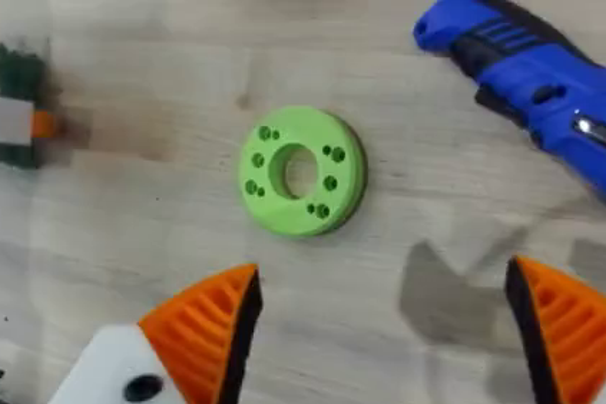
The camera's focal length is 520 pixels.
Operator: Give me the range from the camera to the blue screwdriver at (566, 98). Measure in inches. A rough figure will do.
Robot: Roughly 11 in.
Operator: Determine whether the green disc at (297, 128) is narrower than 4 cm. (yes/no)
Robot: no
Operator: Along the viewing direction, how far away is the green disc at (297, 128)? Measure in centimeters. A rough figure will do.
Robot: Somewhere near 35 cm.
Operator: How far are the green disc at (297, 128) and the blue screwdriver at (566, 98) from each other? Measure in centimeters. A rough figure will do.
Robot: I'd say 17 cm.
